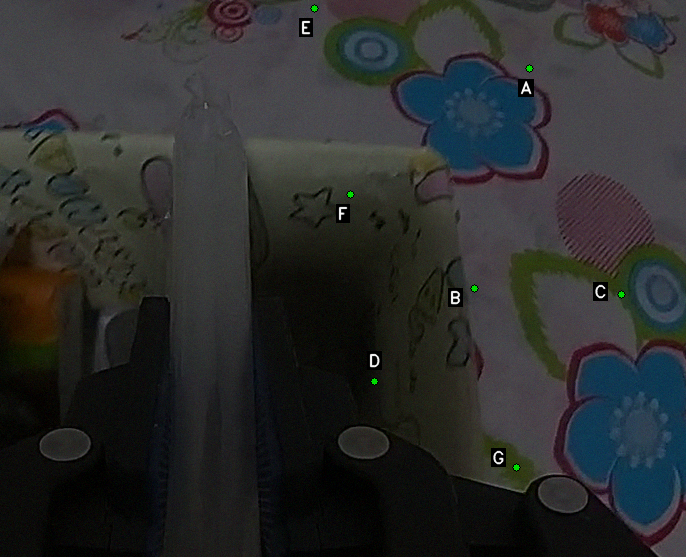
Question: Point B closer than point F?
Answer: Nope.

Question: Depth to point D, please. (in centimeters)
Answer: 18.2

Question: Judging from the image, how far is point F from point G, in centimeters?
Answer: 12.2

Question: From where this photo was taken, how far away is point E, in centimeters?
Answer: 34.4

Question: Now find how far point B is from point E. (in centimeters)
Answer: 19.1

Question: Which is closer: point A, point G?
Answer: point G

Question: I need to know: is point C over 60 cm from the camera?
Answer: Nope.

